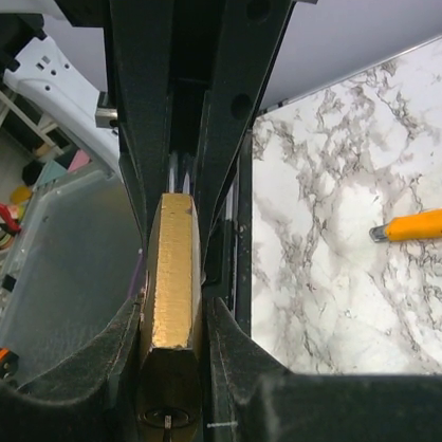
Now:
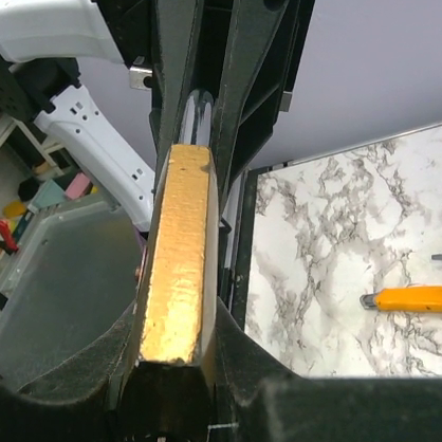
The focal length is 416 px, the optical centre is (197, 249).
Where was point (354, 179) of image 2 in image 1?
[354, 108]
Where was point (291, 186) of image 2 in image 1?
[287, 126]
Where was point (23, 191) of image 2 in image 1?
[27, 176]
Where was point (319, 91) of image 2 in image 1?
[308, 17]
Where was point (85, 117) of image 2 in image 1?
[53, 72]
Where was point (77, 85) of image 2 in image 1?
[42, 36]
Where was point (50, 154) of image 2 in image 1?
[47, 135]
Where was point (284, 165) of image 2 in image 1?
[279, 105]
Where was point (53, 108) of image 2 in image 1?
[17, 65]
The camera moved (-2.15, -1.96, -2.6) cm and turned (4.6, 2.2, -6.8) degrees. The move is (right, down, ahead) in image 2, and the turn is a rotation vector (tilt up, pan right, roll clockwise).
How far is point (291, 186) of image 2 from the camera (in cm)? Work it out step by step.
In image 1: (287, 126)
Lens distortion: small
Without the rotation = (287, 126) rotated by (-4.6, -2.2, 6.8) degrees = (280, 172)
Disparity in y = 172 - 186 = -14 px
Pixels from centre = 172 - 249 = -77 px
Depth = (focal length * move down - pixels from centre * move ahead) / disparity = (416 * (-1.96) - (-77) * (-2.6)) / (-14) = (-815.36 - 200.2) / (-14) = -1015.56 / (-14) = 72.5 cm
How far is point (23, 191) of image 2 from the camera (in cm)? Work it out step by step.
In image 1: (27, 176)
Lens distortion: small
Without the rotation = (27, 176) rotated by (-4.6, -2.2, 6.8) degrees = (18, 189)
Disparity in x = 18 - 23 = -5 px, too small to triangulate
Depth by eye ~ 301.2 cm
